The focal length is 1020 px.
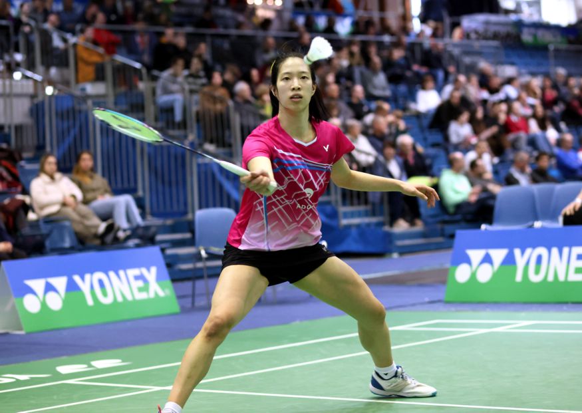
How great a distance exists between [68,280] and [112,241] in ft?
8.84

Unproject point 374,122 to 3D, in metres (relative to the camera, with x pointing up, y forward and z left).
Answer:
(1.47, 17.86, -1.45)

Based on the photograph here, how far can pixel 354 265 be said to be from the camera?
1545cm

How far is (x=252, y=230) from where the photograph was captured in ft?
17.1

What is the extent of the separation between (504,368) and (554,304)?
3.67 m

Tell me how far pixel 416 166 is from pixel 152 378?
11.0 meters

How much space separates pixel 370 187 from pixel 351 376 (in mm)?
1633

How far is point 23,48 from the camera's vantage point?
1530cm

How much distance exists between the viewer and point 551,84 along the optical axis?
24.7m

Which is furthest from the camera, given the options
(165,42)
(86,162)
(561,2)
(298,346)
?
(561,2)

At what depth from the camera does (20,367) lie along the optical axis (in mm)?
7855

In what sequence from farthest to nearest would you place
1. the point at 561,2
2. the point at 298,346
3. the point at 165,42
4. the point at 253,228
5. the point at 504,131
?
the point at 561,2 > the point at 504,131 > the point at 165,42 > the point at 298,346 > the point at 253,228

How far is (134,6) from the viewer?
724 inches

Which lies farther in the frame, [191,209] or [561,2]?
[561,2]

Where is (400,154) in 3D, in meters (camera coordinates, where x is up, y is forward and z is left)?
(0.89, 17.58, -1.88)

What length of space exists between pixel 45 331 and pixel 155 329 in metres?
1.07

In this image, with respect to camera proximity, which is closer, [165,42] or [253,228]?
[253,228]

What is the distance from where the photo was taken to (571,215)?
417 inches

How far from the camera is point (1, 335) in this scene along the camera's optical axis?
9.77 m

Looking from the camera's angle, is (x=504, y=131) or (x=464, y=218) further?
(x=504, y=131)

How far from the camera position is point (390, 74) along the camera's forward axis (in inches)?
851

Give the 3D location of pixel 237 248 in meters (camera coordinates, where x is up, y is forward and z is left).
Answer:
(-0.21, 5.24, 0.28)

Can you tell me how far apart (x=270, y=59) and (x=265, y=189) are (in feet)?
47.3
